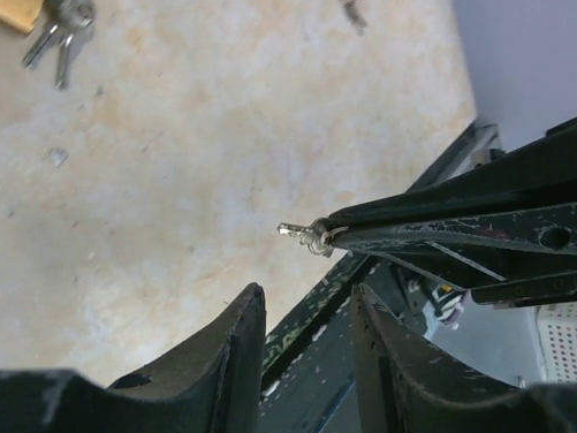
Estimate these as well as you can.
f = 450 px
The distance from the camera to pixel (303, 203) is 36 centimetres.
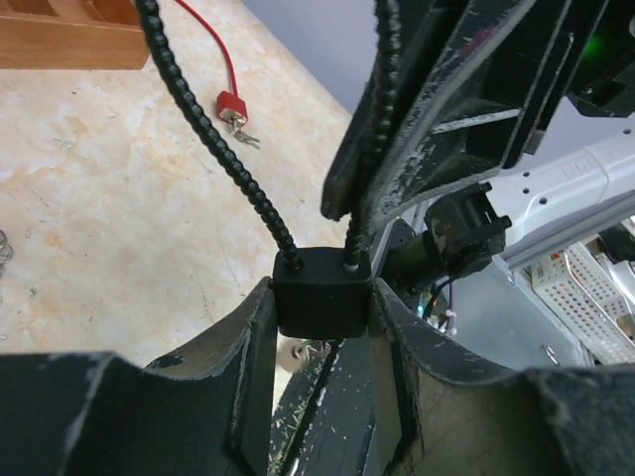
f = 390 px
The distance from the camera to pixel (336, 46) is 66 centimetres.
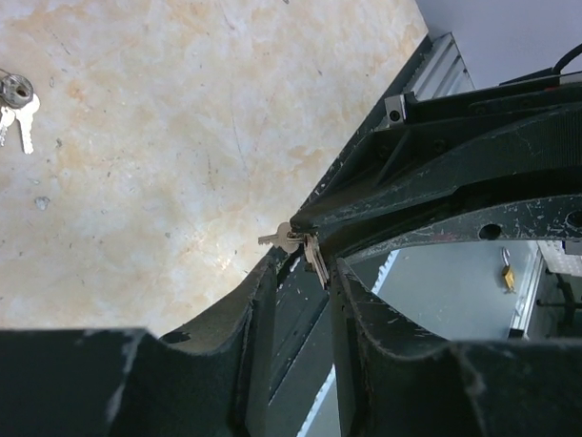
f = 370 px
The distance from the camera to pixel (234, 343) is 7 centimetres.
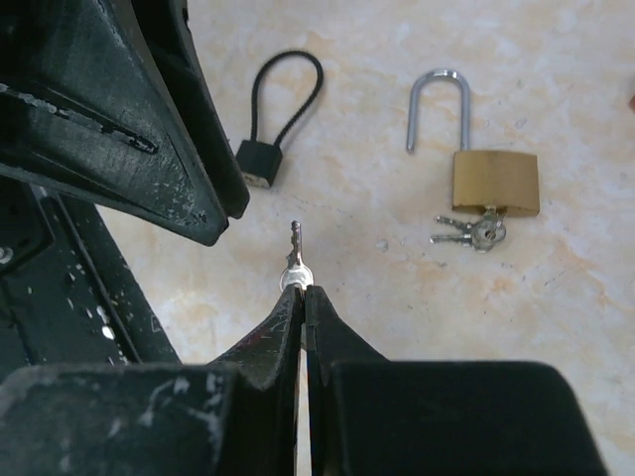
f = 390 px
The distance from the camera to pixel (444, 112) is 31 centimetres.
